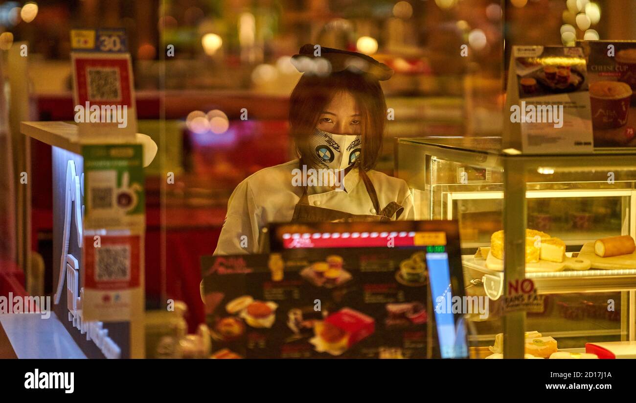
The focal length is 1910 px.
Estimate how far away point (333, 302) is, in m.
3.129
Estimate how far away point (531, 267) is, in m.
3.368
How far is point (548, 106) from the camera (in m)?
3.195
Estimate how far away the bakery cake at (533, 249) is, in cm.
342.6
